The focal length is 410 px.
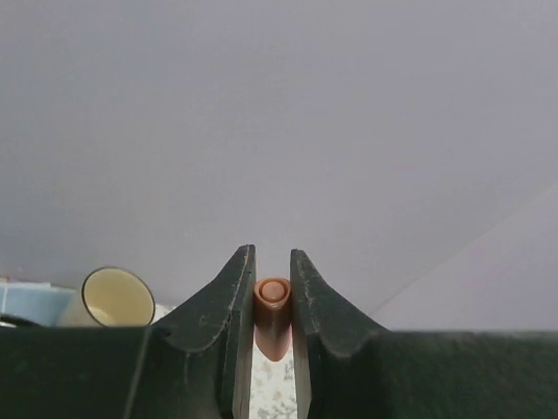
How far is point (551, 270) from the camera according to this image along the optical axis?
710mm

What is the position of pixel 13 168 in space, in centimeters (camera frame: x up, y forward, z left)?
(3.9, 39.0, 25.7)

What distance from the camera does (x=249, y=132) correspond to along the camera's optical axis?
1.474 ft

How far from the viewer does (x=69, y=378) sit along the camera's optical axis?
0.03 meters

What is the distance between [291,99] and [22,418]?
42.8cm

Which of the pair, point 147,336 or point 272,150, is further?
point 272,150

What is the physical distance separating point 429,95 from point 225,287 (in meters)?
0.46

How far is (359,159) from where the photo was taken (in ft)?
1.76

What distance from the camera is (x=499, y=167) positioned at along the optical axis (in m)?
0.65

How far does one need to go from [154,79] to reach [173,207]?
17.0 cm

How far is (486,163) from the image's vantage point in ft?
2.08

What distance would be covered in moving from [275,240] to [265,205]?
0.277 feet

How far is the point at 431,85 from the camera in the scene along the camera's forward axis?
481mm

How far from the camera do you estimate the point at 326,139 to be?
0.49m

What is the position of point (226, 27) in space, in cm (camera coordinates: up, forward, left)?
(15.9, 35.7, 4.6)

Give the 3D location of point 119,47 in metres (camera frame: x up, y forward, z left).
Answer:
(0.136, 0.340, 0.134)

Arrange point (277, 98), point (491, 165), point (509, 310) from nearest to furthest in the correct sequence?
point (277, 98)
point (491, 165)
point (509, 310)

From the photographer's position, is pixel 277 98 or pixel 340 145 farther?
pixel 340 145

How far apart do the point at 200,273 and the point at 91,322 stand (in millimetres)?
200

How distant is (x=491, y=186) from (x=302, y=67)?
0.45 meters

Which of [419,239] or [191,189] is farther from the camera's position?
[419,239]

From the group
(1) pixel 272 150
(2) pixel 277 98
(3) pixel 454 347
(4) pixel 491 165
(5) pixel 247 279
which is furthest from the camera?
(4) pixel 491 165

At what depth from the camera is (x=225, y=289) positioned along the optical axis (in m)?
0.10
